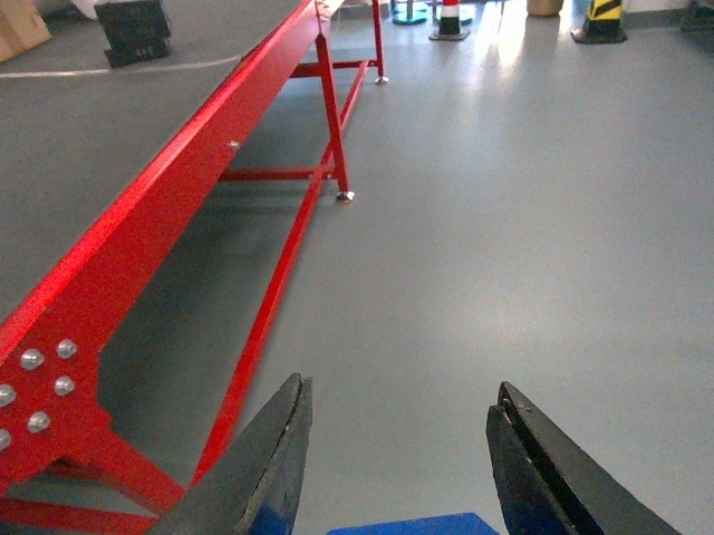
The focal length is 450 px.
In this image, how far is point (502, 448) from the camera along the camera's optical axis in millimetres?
93

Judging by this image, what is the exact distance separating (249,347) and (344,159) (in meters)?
0.96

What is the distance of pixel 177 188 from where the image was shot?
68.5 centimetres

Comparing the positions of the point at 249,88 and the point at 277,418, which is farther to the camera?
the point at 249,88

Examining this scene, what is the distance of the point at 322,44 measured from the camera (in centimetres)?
150.1

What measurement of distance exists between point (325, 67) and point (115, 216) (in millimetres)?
1225

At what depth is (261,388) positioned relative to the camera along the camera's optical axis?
1.30 meters

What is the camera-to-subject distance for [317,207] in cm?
195.6

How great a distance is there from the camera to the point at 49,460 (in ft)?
1.43

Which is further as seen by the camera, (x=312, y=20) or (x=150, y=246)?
(x=312, y=20)

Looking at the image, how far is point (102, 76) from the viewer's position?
957mm

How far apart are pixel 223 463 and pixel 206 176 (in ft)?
2.52

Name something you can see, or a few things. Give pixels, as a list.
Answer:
- solid blue block (413, 524)

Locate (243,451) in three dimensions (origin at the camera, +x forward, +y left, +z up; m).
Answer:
(0.074, 0.020, -0.029)

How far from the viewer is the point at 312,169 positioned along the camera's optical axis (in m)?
1.91

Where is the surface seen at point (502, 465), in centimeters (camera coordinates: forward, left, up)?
(10.0, -3.0, -4.2)

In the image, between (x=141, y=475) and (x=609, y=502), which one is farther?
(x=141, y=475)

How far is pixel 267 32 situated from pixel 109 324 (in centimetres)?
83.8
